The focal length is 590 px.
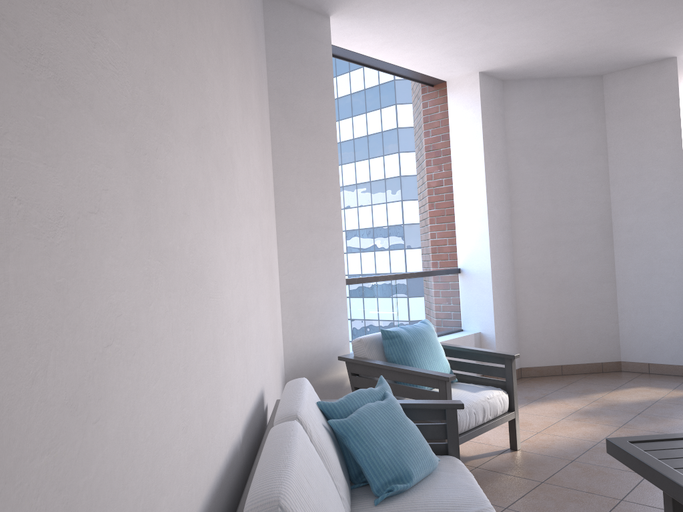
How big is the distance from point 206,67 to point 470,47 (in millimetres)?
3666

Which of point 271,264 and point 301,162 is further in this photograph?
point 301,162

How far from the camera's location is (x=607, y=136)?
5.78 metres

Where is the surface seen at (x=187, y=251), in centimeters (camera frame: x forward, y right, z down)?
(125, -33, -1)

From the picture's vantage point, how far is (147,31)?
1046 millimetres

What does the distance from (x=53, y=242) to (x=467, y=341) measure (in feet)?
16.4

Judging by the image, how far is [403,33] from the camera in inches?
173

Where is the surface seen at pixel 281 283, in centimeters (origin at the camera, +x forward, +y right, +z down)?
(359, -37, 17)

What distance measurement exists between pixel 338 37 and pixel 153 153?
367 centimetres

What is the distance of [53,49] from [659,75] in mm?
5957

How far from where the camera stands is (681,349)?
213 inches

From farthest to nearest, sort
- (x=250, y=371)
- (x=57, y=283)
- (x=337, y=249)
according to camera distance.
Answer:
(x=337, y=249)
(x=250, y=371)
(x=57, y=283)

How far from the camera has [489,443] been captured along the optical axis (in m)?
3.83

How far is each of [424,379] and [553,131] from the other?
11.7 ft

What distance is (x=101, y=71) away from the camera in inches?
32.0

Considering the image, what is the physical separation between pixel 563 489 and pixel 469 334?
2.41 metres

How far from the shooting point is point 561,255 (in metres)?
5.76

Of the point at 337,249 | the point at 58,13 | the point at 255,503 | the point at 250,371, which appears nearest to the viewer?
the point at 58,13

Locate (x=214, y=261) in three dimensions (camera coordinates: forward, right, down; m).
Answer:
(1.55, -0.33, 0.01)

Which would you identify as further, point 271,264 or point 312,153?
point 312,153

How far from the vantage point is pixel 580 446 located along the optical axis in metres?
3.67

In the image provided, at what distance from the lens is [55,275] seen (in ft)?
2.09

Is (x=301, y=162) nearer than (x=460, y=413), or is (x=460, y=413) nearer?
(x=460, y=413)
